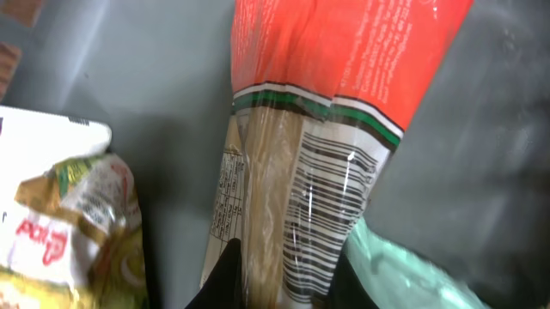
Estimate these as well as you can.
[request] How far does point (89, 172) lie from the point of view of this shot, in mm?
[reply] approx. 102 millimeters
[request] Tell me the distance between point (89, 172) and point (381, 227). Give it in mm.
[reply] approx. 121 millimeters
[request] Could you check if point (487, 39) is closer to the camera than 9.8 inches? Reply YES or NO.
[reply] YES
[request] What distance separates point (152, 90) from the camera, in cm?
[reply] approx. 13.6 centimeters
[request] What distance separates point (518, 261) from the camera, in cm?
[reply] approx. 11.2 centimeters
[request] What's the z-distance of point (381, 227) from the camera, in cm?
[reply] approx. 12.4 centimeters
